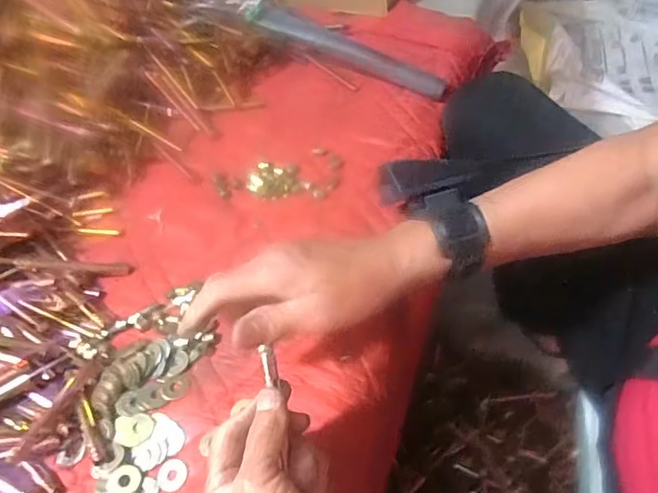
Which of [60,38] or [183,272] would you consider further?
[60,38]

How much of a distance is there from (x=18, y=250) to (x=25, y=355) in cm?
12.0

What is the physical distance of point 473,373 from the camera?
0.821 meters

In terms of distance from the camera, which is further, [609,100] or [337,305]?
[609,100]

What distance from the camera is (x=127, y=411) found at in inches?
16.85

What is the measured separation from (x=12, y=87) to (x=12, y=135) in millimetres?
50

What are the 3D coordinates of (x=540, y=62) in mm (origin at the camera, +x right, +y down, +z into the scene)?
(502, -432, 1207)

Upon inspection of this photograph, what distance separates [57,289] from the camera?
49.9 centimetres

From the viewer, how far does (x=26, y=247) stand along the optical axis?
1.717 feet

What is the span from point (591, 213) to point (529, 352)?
53.3 centimetres

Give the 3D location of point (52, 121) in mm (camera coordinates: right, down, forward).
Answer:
(-288, -131, 602)

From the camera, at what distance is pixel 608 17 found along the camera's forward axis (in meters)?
1.250

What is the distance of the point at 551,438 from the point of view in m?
0.689

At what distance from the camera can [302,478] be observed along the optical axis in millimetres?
303

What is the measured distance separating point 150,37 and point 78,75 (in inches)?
3.57

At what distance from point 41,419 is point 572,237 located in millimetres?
417

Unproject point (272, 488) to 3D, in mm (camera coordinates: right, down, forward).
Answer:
(-29, 131, 280)

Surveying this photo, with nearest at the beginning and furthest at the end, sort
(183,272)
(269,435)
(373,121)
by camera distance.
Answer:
(269,435)
(183,272)
(373,121)

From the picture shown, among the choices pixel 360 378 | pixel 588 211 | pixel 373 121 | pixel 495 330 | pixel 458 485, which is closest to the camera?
pixel 588 211

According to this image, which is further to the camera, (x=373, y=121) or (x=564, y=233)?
(x=373, y=121)

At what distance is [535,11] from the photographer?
4.196 feet

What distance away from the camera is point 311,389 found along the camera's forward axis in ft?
1.351

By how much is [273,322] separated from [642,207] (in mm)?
260
